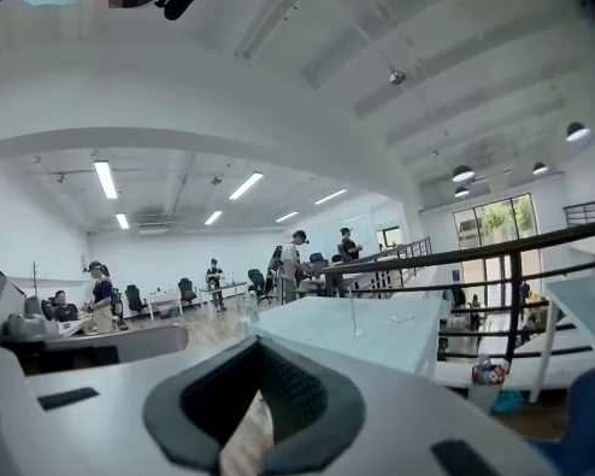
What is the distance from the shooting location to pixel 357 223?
234.15 inches

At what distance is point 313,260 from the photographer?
4227 millimetres

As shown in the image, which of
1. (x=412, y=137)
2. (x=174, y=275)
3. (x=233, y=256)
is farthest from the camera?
(x=233, y=256)

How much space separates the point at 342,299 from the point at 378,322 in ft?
2.103

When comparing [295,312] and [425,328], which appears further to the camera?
[295,312]

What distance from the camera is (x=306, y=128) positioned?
1945 mm

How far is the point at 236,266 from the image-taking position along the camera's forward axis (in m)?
6.543

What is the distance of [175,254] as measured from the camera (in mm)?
5277

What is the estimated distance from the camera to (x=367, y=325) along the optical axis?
2.860 feet

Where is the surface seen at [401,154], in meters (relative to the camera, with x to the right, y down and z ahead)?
(3.080, -2.410, 4.899)

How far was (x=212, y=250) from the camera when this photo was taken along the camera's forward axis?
613.6 centimetres

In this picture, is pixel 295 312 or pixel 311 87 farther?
pixel 311 87

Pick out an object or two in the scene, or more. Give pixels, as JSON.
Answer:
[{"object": "straw", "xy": [353, 306]}]

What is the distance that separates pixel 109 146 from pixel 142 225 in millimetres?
5275

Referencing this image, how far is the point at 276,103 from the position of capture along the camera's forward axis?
169.6 cm

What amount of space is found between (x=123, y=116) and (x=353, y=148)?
9.404ft

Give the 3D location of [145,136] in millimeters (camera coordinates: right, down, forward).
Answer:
(-964, -700, 861)

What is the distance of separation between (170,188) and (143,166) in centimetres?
116.6
